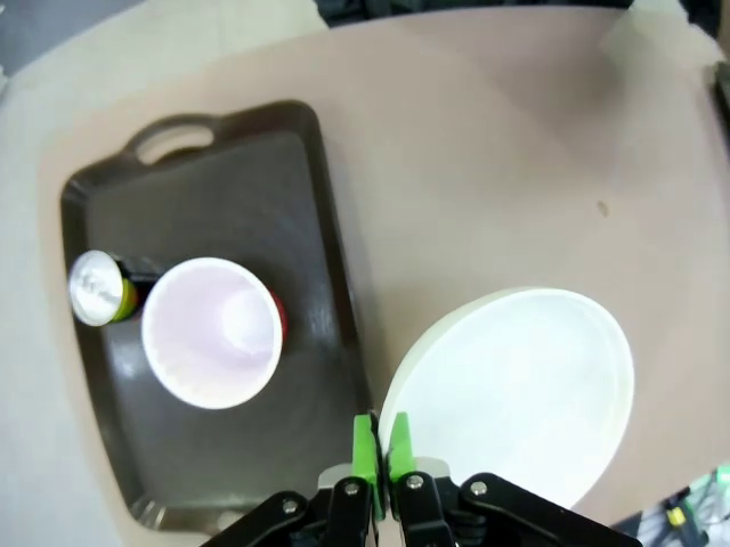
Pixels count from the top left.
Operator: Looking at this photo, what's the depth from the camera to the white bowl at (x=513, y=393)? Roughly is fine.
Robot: 15 centimetres
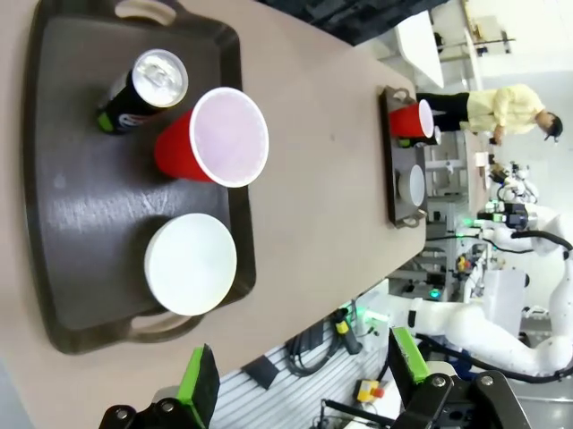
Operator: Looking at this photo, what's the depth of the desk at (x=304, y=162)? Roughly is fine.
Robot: 63 centimetres
